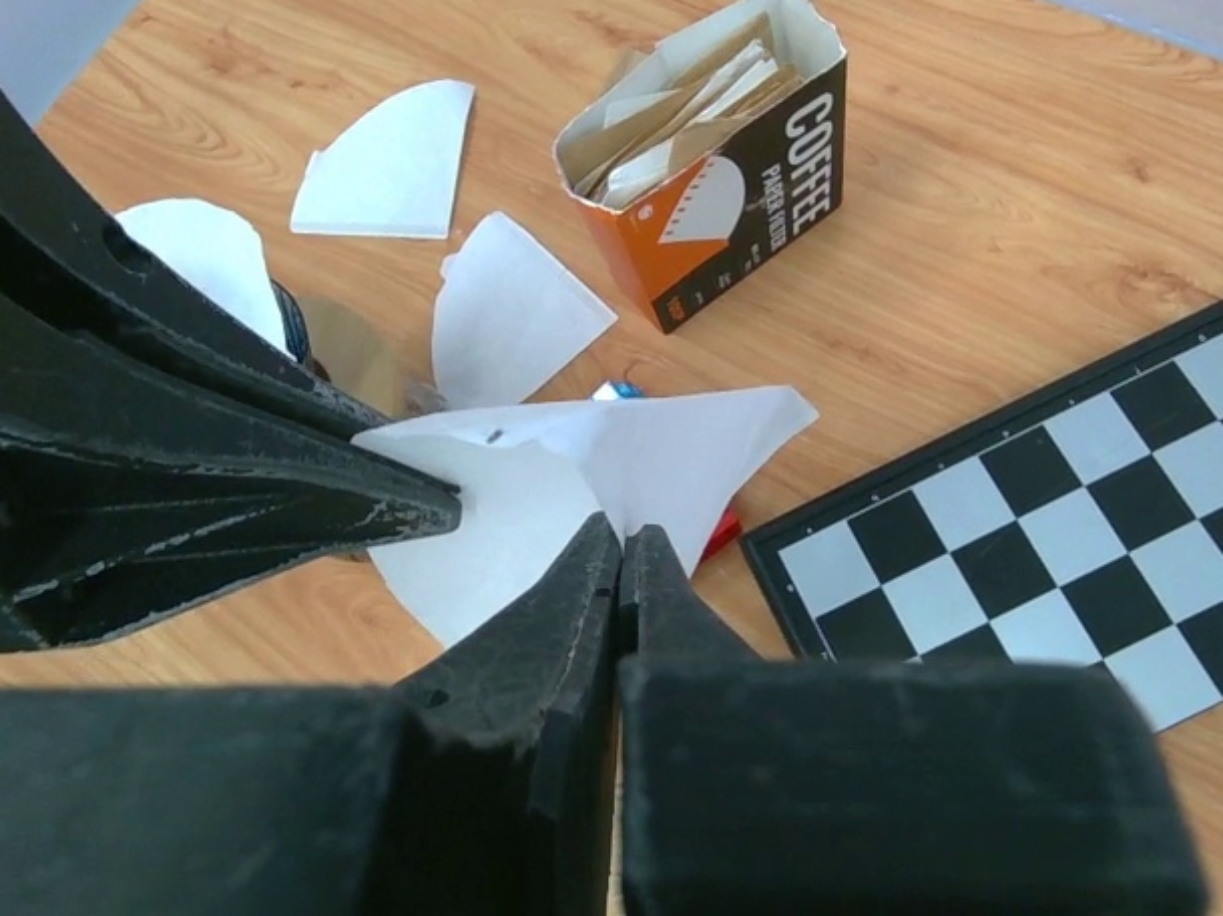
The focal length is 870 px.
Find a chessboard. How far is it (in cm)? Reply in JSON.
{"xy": [1209, 509], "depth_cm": 39.3}
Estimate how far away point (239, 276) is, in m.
0.332
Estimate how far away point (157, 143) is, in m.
0.617
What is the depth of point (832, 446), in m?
0.470
